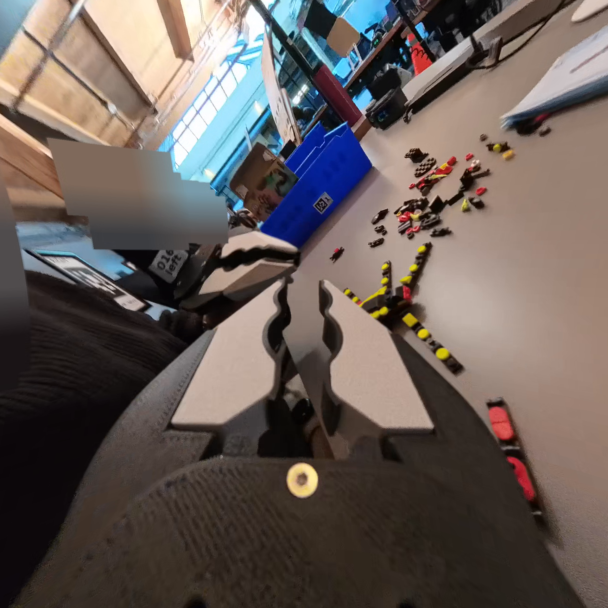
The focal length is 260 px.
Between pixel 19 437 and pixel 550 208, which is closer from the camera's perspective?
pixel 19 437

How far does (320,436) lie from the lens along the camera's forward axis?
25.6 centimetres

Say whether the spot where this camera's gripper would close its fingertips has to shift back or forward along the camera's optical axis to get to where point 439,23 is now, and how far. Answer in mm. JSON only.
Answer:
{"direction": "forward", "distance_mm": 1547}

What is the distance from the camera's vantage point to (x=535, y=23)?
377 mm

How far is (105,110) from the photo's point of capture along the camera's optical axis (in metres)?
4.13

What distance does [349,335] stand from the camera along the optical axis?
0.305ft

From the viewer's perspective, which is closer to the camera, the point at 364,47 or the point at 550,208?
the point at 550,208

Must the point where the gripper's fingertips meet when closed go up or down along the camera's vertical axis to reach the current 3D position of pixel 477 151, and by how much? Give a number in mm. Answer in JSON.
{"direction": "up", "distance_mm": 163}

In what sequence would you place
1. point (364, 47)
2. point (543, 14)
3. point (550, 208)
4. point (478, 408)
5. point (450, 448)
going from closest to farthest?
point (450, 448), point (478, 408), point (550, 208), point (543, 14), point (364, 47)

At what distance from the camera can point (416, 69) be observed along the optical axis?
2.31m

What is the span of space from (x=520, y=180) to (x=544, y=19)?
0.37 metres

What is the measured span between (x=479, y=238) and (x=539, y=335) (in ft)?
0.35

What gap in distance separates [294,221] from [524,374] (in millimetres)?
520

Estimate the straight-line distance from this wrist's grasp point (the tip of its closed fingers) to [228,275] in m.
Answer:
0.08

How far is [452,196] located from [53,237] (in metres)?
5.32

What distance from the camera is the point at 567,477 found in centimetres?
10.6

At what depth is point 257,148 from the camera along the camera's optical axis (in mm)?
629

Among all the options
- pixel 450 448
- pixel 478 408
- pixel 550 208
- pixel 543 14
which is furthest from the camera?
pixel 543 14

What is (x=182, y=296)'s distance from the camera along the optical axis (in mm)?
242

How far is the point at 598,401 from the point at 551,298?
0.06 metres

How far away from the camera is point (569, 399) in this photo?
0.12 metres

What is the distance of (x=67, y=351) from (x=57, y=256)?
0.85 metres

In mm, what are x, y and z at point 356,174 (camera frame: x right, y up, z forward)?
(117, 287, 564)

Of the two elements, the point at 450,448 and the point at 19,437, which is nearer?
the point at 450,448

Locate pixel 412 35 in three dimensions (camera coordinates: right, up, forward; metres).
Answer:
(1.009, 2.494, 2.373)

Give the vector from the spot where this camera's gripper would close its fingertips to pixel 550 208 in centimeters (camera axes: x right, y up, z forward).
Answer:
(17.8, 5.5, 3.1)

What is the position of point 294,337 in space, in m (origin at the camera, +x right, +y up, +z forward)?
(-0.014, -0.048, 0.370)
